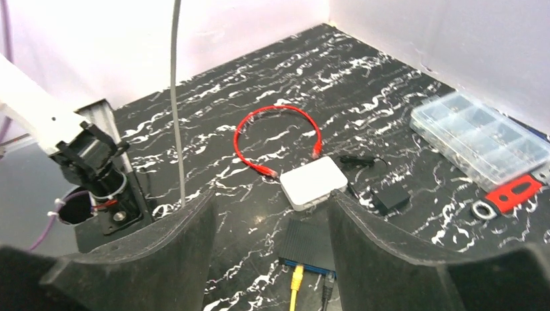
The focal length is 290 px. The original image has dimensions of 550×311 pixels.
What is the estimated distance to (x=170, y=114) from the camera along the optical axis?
0.704m

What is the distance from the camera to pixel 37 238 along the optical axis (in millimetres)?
505

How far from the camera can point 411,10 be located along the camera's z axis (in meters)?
0.701

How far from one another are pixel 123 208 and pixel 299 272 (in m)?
0.336

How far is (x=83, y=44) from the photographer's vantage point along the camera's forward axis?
66.3cm

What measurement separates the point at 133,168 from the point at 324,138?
1.314ft

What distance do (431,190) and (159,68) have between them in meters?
0.720

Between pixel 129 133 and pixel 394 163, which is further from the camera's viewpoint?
pixel 129 133

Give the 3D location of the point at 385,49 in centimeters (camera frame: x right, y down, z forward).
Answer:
(30.7, -29.4, 80.0)

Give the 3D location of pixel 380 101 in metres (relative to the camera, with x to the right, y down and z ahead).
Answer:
(0.241, -0.124, 0.661)

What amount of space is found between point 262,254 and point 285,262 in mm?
41

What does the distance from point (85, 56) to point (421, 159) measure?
77.6 centimetres

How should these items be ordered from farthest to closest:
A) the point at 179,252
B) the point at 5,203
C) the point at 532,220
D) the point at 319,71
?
the point at 319,71, the point at 5,203, the point at 532,220, the point at 179,252

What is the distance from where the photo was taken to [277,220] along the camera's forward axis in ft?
1.590

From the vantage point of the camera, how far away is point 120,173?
21.29 inches

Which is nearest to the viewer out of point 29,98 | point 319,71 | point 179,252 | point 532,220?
point 179,252

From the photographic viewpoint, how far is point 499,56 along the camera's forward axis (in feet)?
1.913

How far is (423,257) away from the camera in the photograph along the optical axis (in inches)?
2.48

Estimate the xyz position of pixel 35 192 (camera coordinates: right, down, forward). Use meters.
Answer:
(-0.481, 0.075, 0.575)

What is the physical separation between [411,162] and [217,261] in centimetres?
38.8

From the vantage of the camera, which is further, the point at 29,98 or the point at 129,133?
the point at 129,133

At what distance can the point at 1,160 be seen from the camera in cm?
65.0
